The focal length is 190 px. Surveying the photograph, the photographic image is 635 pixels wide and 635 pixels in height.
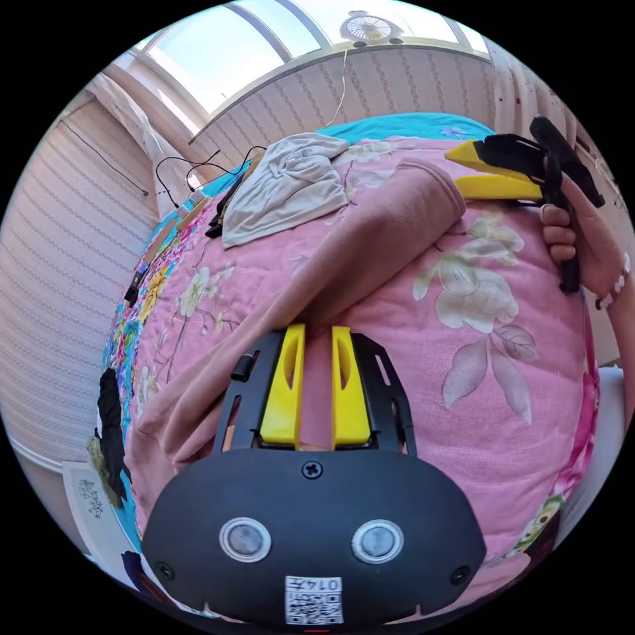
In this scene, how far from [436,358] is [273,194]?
345 mm

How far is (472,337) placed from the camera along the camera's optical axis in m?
0.12

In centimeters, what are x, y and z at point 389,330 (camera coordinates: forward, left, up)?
(15.2, -6.0, -0.4)

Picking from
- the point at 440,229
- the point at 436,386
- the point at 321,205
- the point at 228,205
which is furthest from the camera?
the point at 228,205

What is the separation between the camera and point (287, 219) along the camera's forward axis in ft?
0.90

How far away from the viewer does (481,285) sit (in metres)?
0.13

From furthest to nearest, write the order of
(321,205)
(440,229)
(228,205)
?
(228,205), (321,205), (440,229)

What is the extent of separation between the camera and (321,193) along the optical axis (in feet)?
0.82

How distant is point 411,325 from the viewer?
14.6 centimetres

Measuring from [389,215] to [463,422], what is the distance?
166mm

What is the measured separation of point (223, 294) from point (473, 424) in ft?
1.12

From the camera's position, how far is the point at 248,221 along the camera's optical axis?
0.30 metres

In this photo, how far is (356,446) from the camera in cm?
6.0

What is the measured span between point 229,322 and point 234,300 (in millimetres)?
34

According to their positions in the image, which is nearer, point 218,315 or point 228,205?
point 218,315

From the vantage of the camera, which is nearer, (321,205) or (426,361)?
(426,361)

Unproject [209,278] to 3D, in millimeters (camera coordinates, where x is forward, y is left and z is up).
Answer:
(307, 207, 88)

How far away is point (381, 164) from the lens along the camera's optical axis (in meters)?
0.24

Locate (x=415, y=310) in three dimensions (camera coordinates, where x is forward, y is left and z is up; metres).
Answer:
(0.149, -0.082, 0.013)

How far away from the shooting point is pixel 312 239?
24.0cm

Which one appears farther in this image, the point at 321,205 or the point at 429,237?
the point at 321,205

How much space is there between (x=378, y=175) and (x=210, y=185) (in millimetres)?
791

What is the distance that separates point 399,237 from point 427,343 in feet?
0.29
